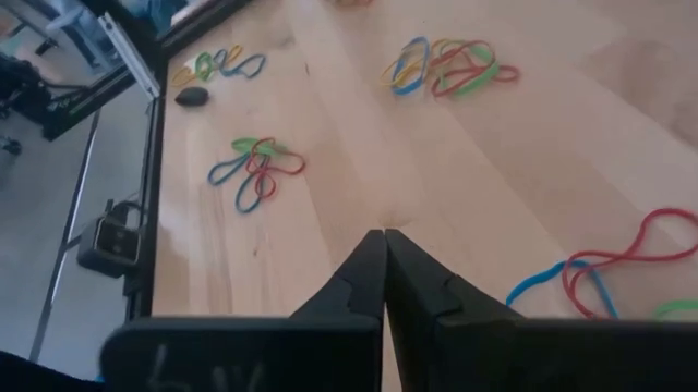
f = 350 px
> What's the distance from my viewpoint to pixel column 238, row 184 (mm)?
About 371 millimeters from the camera.
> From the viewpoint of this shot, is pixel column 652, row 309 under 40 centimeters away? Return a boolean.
True
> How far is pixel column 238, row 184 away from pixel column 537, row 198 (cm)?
Close to 27.6 centimeters.
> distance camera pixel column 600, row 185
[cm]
Around 21.7 centimeters.
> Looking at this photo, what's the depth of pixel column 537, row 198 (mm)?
230 millimeters.
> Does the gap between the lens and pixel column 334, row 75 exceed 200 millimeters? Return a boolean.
True
